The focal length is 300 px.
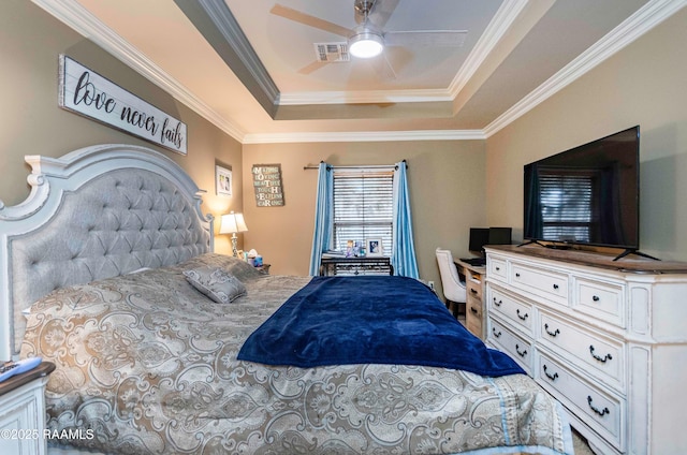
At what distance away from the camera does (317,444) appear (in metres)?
1.13

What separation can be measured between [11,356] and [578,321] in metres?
2.84

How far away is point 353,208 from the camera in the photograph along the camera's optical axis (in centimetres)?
439

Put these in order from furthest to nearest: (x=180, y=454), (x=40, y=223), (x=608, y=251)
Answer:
(x=608, y=251) → (x=40, y=223) → (x=180, y=454)

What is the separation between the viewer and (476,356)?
1220mm

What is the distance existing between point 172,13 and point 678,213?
3.09 metres

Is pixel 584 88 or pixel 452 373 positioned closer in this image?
pixel 452 373

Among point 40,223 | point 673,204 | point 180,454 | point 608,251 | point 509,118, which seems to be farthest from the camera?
point 509,118

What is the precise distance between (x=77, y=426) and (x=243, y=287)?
1.12m

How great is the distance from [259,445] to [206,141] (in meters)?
2.97

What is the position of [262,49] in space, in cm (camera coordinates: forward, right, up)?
(271, -72, 158)

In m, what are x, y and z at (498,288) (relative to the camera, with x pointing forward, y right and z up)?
(2.70, 1.38, -0.54)

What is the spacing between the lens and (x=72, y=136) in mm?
1727

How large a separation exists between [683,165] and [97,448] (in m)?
3.11

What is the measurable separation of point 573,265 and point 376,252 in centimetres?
263

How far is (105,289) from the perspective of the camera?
4.66 ft

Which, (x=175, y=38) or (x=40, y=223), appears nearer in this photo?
(x=40, y=223)

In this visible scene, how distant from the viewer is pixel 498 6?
2.22m

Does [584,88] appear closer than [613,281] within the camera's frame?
No

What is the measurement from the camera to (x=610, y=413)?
1521 mm

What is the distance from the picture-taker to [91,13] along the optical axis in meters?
1.76

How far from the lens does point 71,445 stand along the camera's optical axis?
3.94 ft

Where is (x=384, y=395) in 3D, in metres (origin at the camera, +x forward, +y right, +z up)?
(1.15, 0.16, -0.64)
